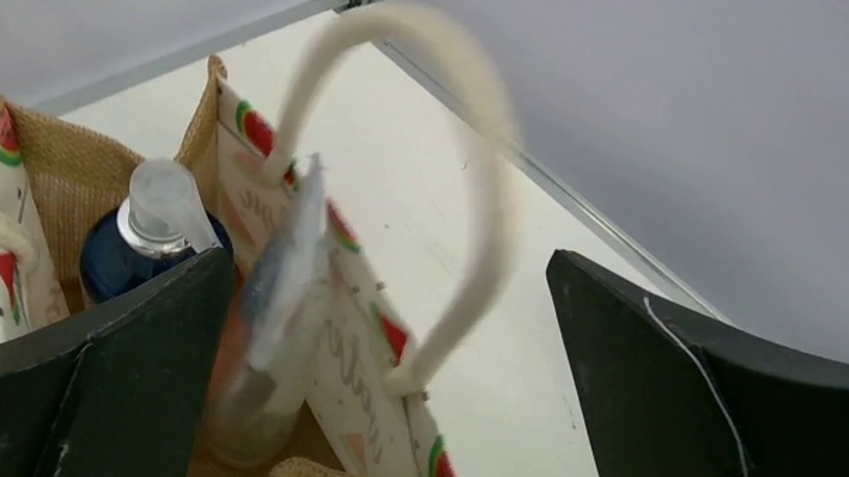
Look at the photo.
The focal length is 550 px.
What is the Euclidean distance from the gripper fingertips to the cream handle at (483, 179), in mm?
348

